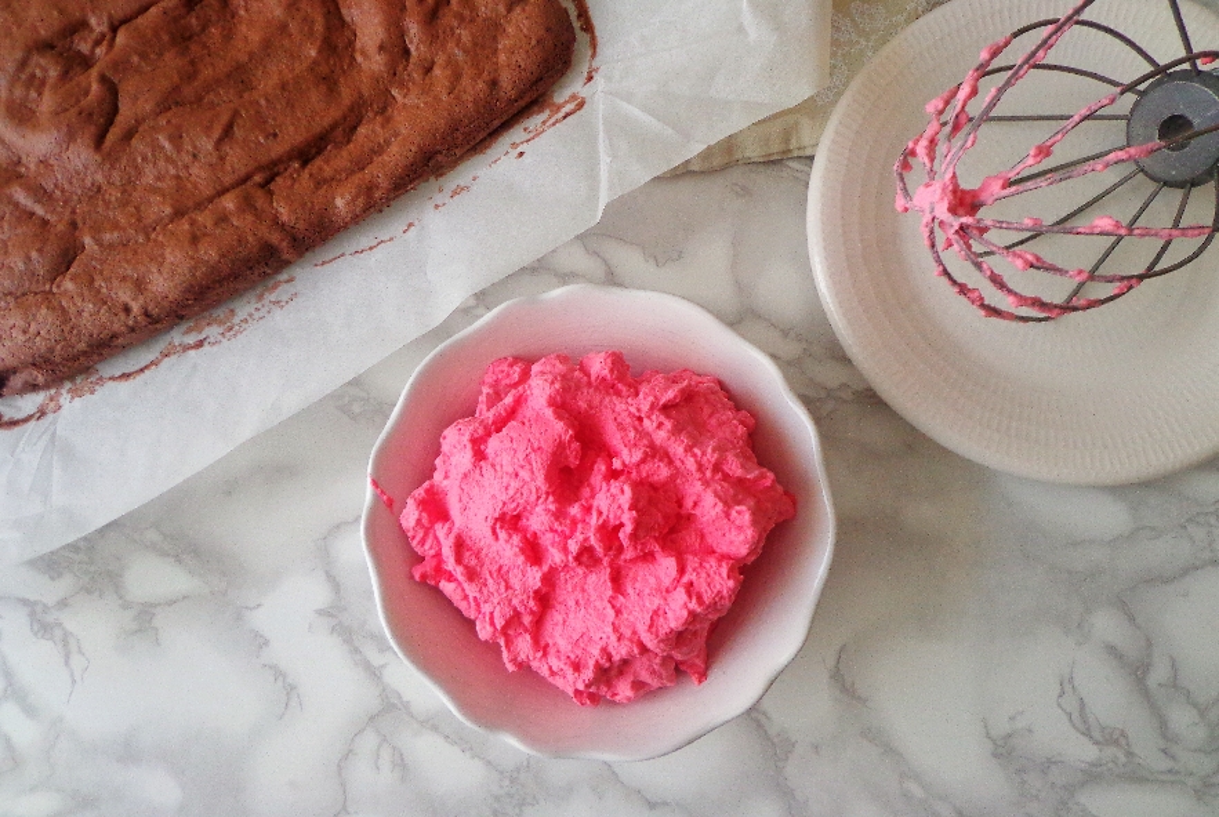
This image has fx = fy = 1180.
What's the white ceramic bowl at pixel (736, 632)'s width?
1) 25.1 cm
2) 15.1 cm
2
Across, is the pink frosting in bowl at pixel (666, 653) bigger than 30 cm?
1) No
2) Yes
1
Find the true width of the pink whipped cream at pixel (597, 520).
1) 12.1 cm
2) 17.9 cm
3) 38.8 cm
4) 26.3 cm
1
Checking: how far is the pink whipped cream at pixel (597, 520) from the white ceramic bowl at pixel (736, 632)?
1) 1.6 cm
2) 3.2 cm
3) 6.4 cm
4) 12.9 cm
3
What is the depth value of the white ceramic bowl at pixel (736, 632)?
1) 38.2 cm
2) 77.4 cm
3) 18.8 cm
1
